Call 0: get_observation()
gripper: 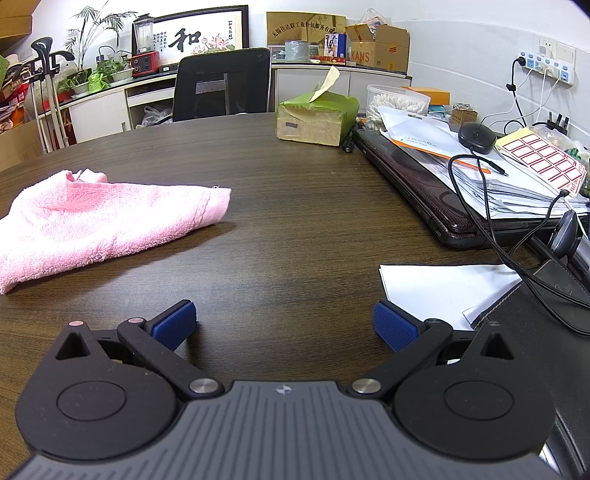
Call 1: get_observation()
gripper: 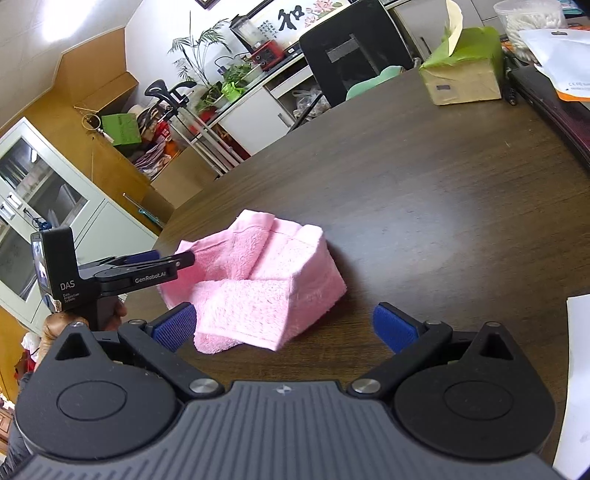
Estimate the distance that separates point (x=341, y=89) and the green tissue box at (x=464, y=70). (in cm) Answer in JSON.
{"value_cm": 88.8}
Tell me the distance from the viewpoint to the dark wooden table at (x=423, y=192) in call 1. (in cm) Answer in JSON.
{"value_cm": 21.8}
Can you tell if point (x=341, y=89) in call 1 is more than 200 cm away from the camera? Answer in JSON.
{"value": false}
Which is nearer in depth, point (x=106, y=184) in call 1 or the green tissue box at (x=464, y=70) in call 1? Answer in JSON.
{"value": "green tissue box at (x=464, y=70) in call 1"}
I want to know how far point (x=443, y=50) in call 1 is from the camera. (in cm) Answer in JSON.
{"value_cm": 23.8}
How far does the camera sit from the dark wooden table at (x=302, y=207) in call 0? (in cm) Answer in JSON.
{"value_cm": 23.7}
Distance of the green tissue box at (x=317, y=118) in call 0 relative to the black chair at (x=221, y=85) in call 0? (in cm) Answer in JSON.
{"value_cm": 80.2}
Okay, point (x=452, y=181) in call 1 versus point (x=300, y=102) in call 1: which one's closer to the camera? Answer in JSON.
{"value": "point (x=452, y=181) in call 1"}
